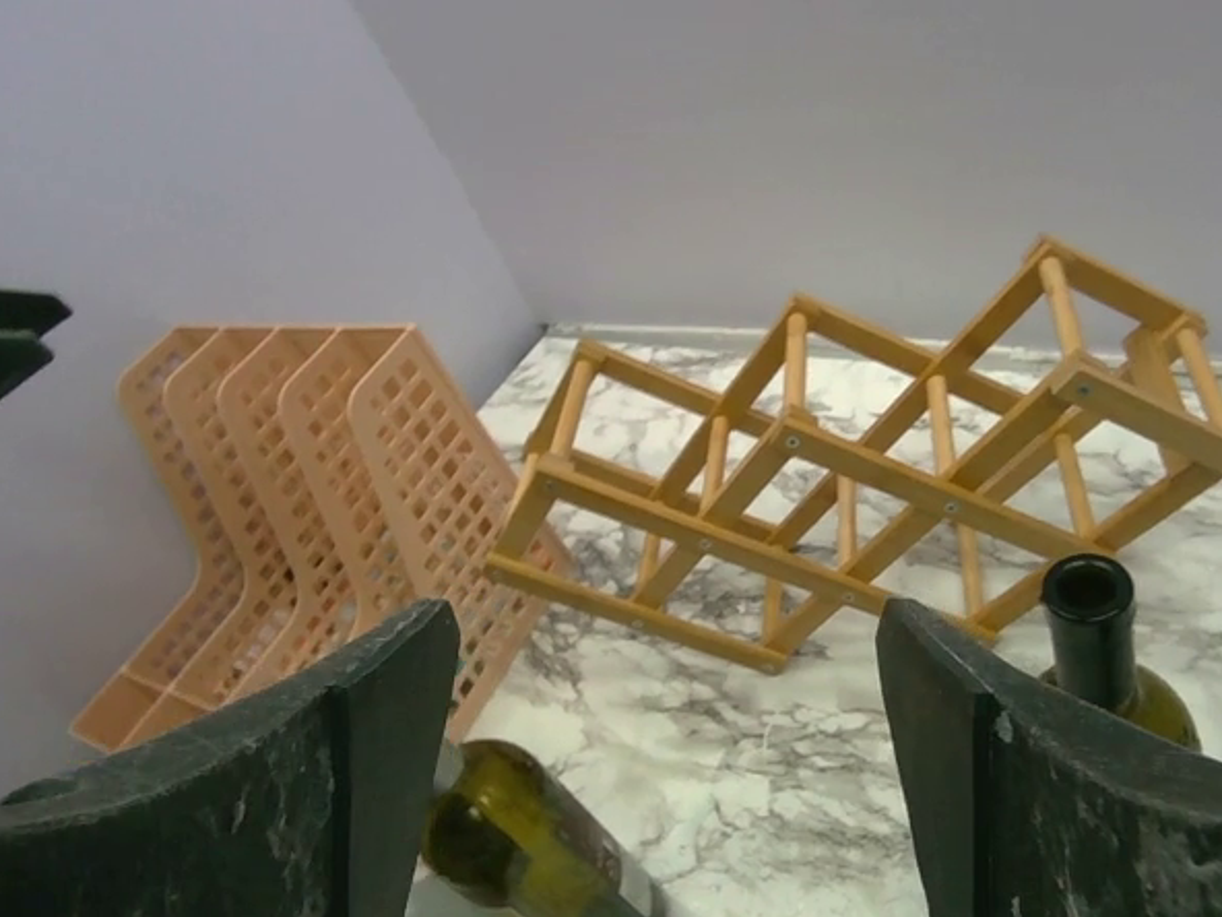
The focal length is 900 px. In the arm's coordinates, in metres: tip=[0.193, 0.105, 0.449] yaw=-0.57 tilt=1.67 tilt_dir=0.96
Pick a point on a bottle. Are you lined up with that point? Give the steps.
Bottle: at (519, 847)
Where the gripper would land if it went straight down: below the image
Gap right in the image ≈ -0.180 m
Gap up in the image ≈ 0.103 m
Image right, in the arm's axes = (cos(yaw), sin(yaw)) = (cos(-0.57), sin(-0.57)) = (0.842, -0.540)
Image up, in the arm's axes = (-sin(yaw), cos(yaw)) = (0.540, 0.842)
Move = gap right * image right + gap up * image up = -0.180 * (0.842, -0.540) + 0.103 * (0.540, 0.842) = (-0.096, 0.184) m
Target = tip + move = (0.193, 0.105) + (-0.096, 0.184) = (0.097, 0.289) m
Length of the move = sqrt((-0.096)^2 + 0.184^2) = 0.208 m
Lined up (within 0.02 m)? 0.208 >= 0.02, so no
